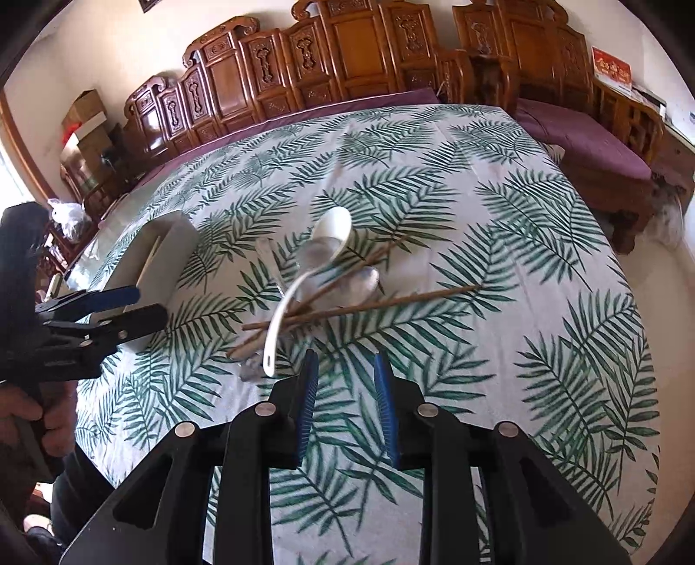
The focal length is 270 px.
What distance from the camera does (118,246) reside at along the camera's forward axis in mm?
483

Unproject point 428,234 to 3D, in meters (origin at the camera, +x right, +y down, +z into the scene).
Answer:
(0.082, -0.058, 0.253)

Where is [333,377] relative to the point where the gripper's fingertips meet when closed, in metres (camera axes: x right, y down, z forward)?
(-0.011, 0.026, 0.065)

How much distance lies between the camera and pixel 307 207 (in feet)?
1.074

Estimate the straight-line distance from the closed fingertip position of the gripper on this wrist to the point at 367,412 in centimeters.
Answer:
6.5

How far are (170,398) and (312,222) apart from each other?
9.89 inches

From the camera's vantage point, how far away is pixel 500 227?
239 millimetres

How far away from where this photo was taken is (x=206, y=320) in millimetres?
259

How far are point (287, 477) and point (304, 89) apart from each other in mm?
1384

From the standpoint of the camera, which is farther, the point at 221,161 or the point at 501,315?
the point at 221,161

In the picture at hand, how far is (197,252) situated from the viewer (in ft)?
1.111

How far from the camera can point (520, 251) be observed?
0.216 metres

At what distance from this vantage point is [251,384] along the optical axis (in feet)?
0.672

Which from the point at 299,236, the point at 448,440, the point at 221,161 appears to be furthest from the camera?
the point at 221,161

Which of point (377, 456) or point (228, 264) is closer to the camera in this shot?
point (377, 456)

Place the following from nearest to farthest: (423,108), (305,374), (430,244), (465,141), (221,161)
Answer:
(305,374) → (430,244) → (465,141) → (423,108) → (221,161)

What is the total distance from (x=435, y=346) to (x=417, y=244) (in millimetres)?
106

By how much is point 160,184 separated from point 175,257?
579mm

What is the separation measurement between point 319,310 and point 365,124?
43.8 centimetres

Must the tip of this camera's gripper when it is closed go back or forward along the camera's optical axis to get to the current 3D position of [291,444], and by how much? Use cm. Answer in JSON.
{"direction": "back", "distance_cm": 6.4}

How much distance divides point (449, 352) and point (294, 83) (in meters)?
1.344

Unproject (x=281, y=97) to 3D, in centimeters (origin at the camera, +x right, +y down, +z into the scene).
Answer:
(-31.5, -96.1, 102.7)

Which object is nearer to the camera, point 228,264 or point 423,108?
point 228,264

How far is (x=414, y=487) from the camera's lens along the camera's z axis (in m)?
0.135

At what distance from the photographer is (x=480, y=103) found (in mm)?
515

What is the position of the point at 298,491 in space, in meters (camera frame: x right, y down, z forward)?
(-0.033, 0.138, 0.147)

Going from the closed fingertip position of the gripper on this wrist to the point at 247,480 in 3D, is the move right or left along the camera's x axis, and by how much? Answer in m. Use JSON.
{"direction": "left", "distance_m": 0.025}
